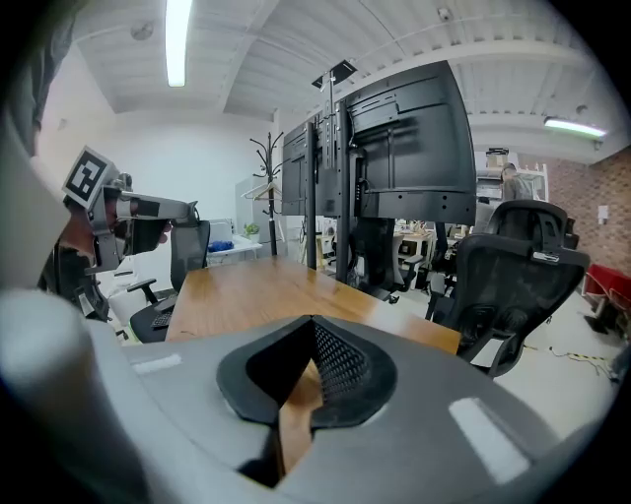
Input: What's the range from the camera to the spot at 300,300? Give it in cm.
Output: 46.4 cm
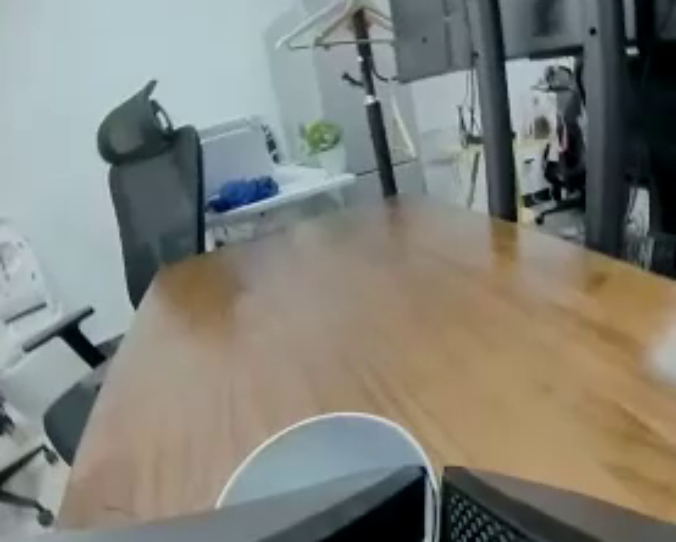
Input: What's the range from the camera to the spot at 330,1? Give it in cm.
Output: 149.6 cm
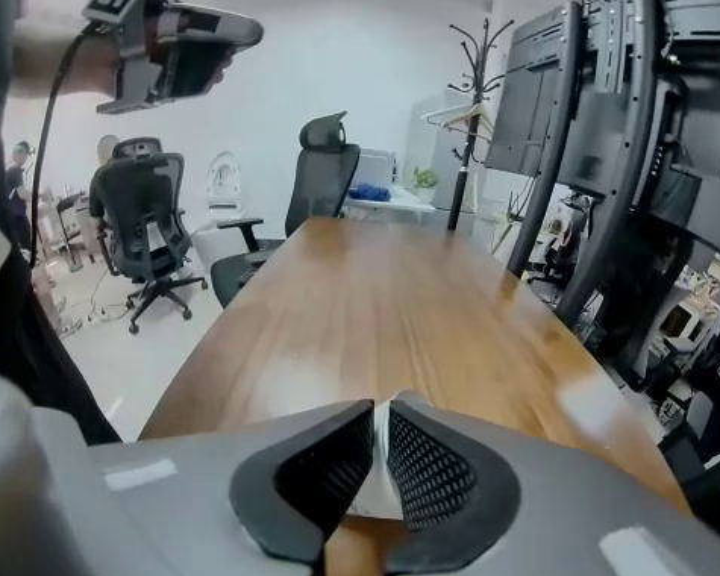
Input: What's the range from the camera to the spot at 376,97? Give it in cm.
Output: 180.3 cm
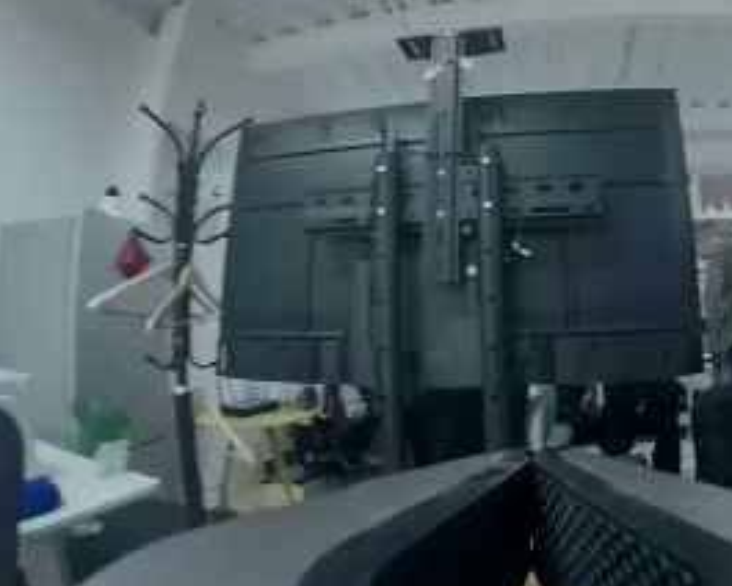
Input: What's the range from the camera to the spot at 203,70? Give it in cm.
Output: 268.7 cm
